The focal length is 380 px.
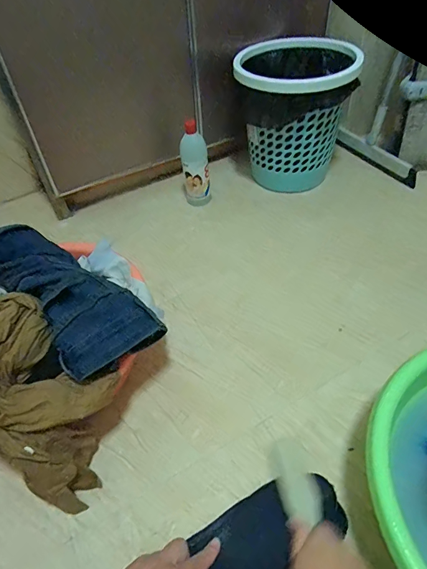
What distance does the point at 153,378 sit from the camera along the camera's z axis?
0.628 meters

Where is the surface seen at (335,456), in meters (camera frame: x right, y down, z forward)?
(0.169, 0.238, 0.526)

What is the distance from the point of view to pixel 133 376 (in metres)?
0.624

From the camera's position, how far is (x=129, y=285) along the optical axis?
0.613 m

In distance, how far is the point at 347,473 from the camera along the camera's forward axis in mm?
509

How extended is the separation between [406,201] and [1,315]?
839 mm

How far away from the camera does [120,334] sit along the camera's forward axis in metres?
0.488

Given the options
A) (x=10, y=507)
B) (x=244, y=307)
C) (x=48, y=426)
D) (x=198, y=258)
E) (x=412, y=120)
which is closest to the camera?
(x=48, y=426)

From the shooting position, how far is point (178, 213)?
900mm

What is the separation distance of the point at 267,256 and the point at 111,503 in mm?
517

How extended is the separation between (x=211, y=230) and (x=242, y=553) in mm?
598

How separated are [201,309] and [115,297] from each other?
0.232m

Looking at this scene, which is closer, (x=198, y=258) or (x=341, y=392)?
(x=341, y=392)

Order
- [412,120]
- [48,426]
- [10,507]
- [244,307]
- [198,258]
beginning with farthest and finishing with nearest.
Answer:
1. [412,120]
2. [198,258]
3. [244,307]
4. [10,507]
5. [48,426]

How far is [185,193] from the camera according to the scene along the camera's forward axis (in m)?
0.949

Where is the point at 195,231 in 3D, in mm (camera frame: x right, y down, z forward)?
(-40, -119, 851)

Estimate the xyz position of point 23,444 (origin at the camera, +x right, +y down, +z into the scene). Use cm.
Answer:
(-22.4, 18.9, 44.9)

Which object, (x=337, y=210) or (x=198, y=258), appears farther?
(x=337, y=210)

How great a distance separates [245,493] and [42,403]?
286 mm

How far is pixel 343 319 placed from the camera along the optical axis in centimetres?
67.9

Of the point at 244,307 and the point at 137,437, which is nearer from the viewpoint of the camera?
the point at 137,437

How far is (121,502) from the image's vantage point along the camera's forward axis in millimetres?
519

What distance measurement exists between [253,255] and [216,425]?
36.0cm
